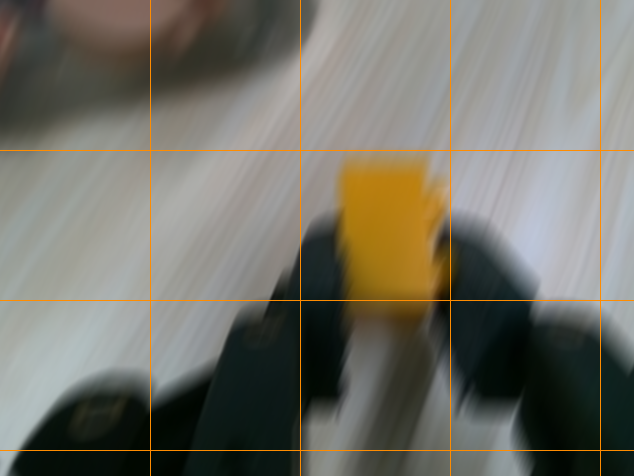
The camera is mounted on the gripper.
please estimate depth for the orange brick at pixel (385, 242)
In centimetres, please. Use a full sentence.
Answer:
The orange brick at pixel (385, 242) is at a depth of 8.8 centimetres.
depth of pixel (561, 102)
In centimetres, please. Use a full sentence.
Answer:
Measured from the camera, pixel (561, 102) is 14.1 centimetres away.
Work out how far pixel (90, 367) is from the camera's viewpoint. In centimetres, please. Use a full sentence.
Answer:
The camera sees pixel (90, 367) at a depth of 11.6 centimetres.
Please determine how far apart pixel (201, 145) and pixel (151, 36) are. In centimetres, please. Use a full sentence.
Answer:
The distance of pixel (201, 145) from pixel (151, 36) is about 3.3 centimetres.
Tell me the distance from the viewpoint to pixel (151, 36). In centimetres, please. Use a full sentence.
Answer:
Along the camera's viewing axis, pixel (151, 36) is 12.0 centimetres out.
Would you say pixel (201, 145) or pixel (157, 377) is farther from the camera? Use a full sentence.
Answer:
Given pixel (201, 145) and pixel (157, 377), the farther one from the lens is pixel (201, 145).
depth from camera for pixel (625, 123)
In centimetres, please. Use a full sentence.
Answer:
From the lens, pixel (625, 123) is about 13.7 centimetres away.
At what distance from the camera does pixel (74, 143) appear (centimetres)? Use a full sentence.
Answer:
The distance from the camera to pixel (74, 143) is 14.2 centimetres.
